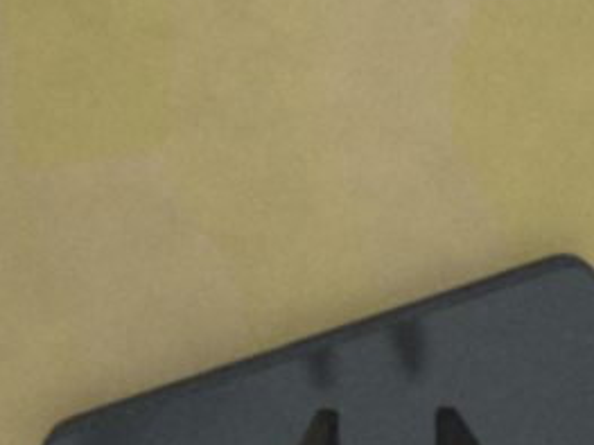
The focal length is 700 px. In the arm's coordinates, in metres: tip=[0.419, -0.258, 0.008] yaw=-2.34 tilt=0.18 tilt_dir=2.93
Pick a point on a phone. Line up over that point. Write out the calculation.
Phone: at (387, 373)
Going straight down, the gripper lands at: (378, 397)
Gap right in the image ≈ 0.002 m
Gap up in the image ≈ 0.006 m
Image right, in the arm's axes = (cos(yaw), sin(yaw)) = (cos(-2.34), sin(-2.34)) = (-0.696, -0.718)
Image up, in the arm's axes = (-sin(yaw), cos(yaw)) = (0.718, -0.696)
Move = gap right × image right + gap up × image up = 0.002 × (-0.696, -0.718) + 0.006 × (0.718, -0.696) = (0.003, -0.006) m
New position = tip + move = (0.419, -0.258) + (0.003, -0.006) = (0.422, -0.264) m
Distance to move = √(0.003² + (-0.006)²) = 0.007 m
Lined up before the move (within 0.02 m)? 0.007 < 0.02, so yes
